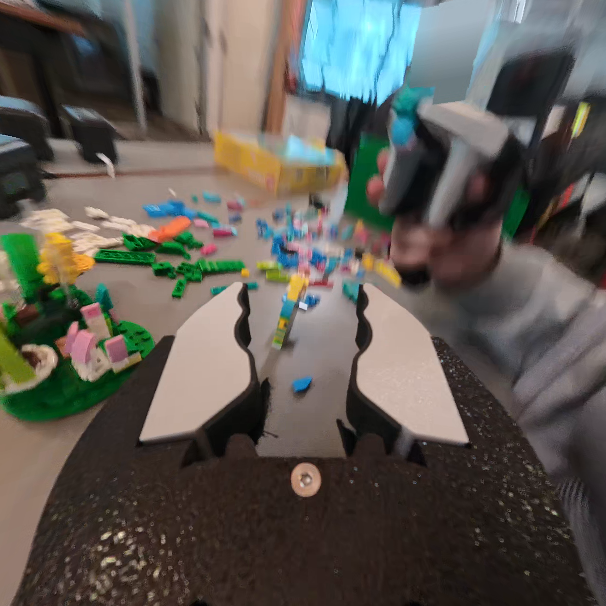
(1) Distance from the half-made green model at pixel (65, 354) to the grey table at pixel (137, 183)?
A: 24 centimetres B: 34 centimetres C: 17 centimetres
Solution: B
(2) Distance from the surface at (305, 56) to the yellow box at pixel (275, 167)?
A: 1149 centimetres B: 563 centimetres
Solution: B
(3) Distance from the surface at (333, 483) to the surface at (244, 338)?
A: 4 centimetres B: 6 centimetres
Solution: B
(4) Distance from the surface at (299, 259) to the surface at (66, 119)?
A: 43 centimetres B: 92 centimetres
Solution: A
